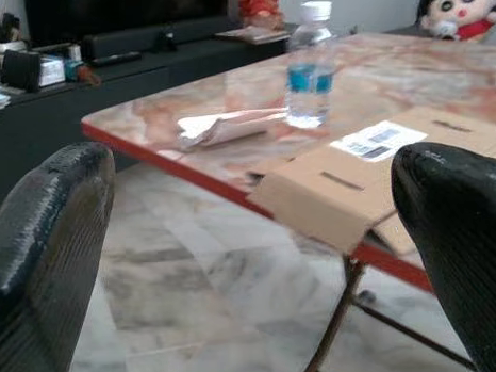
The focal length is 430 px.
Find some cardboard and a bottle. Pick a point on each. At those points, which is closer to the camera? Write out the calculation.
Cardboard: pixel (329, 193), depth ≈ 34.3 cm
Bottle: pixel (311, 44), depth ≈ 46.7 cm
Compare the depths: 34.3 < 46.7
Closer: cardboard
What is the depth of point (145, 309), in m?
1.152
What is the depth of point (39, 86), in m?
1.130
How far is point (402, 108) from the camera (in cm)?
56.1
